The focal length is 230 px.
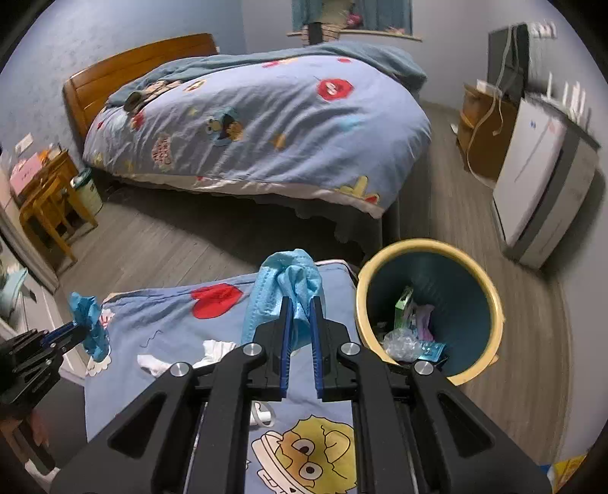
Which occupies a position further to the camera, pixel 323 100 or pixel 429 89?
pixel 429 89

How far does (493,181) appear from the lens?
99.5cm

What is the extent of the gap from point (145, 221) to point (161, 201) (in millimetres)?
144

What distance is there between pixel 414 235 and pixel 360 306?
561mm

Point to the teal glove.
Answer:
(89,323)

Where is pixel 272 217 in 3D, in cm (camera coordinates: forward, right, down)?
(86.1, -10.7, -11.6)

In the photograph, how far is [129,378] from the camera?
271mm

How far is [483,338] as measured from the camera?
10.86 inches

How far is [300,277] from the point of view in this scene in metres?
0.13

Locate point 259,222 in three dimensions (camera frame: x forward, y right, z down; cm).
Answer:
(85.3, -15.3, -10.0)

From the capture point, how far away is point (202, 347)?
31.9 cm

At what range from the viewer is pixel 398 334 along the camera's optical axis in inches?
16.50

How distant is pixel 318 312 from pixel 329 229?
707mm

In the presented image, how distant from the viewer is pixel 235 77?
0.55m

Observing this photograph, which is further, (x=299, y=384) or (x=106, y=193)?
(x=106, y=193)

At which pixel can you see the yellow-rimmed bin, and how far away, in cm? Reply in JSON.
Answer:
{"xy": [429, 245], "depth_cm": 38.1}

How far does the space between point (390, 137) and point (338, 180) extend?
11.9cm

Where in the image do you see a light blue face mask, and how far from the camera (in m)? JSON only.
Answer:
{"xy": [293, 283], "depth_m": 0.127}

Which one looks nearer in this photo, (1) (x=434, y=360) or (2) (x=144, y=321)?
(2) (x=144, y=321)

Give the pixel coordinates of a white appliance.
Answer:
(532,182)

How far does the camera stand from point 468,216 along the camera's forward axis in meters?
0.82
